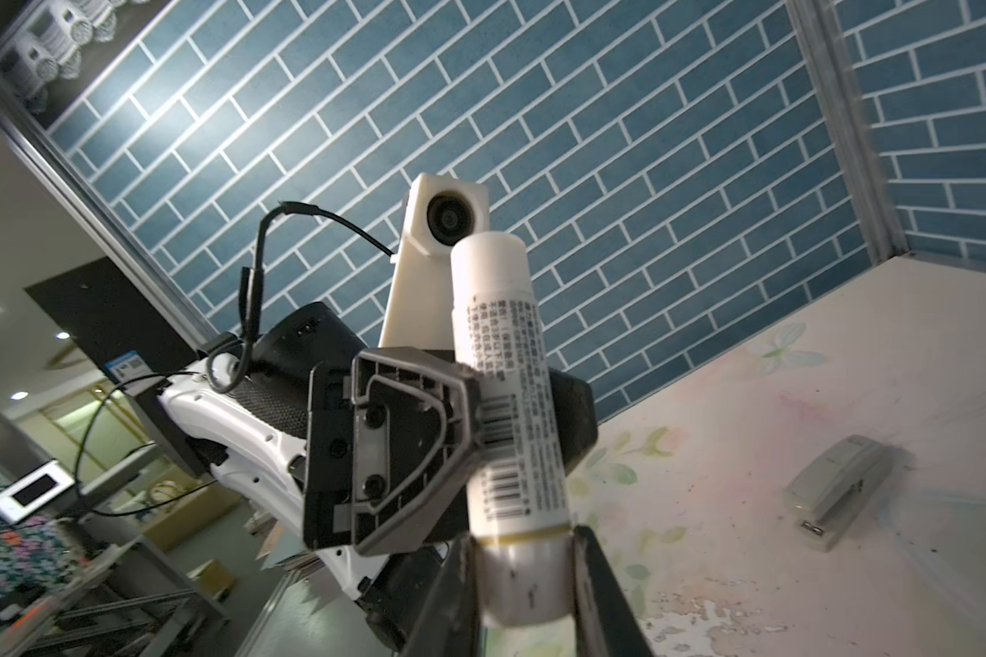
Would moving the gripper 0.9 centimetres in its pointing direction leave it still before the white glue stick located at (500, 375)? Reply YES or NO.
YES
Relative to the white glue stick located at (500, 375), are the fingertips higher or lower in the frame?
lower
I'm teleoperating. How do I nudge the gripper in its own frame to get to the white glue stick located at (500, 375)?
left: 0.4 centimetres, up: 3.2 centimetres, forward: 2.1 centimetres
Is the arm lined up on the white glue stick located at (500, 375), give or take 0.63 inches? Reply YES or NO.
NO
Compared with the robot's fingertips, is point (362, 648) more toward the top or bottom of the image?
bottom
